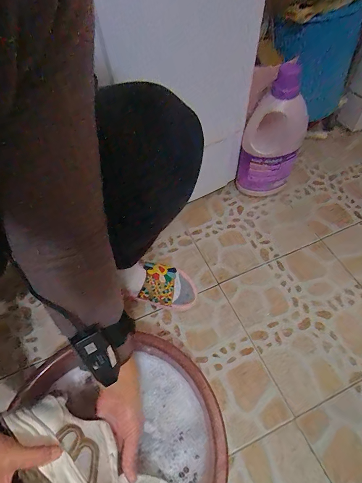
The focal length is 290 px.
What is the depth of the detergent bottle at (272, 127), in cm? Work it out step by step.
Endpoints: (296, 59), (242, 192)
Physical size ≈ 36.1 cm
Size in pixels = √((296 − 242)² + (192 − 59)²) = 144 px
Depth = focal length × physical size ÷ size in pixels = 290 × 36.1 ÷ 144 = 72.7 cm
